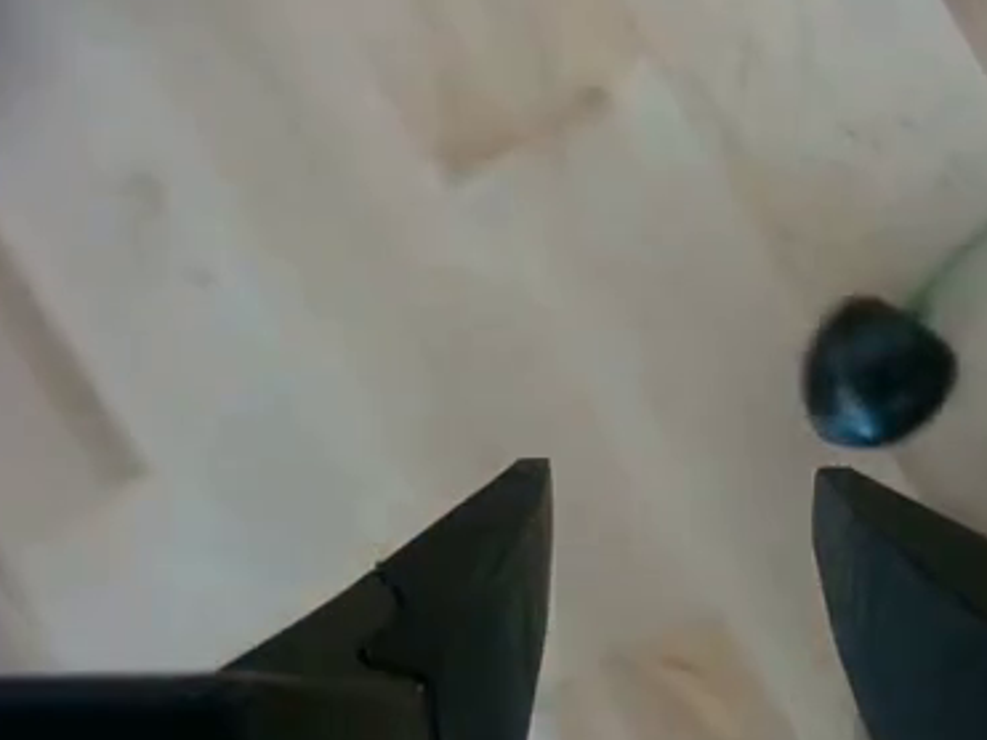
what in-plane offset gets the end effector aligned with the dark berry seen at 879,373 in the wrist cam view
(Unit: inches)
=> 1.3 inches to the right, 0.2 inches up
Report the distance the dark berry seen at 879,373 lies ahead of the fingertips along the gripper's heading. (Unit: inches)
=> about 1.1 inches
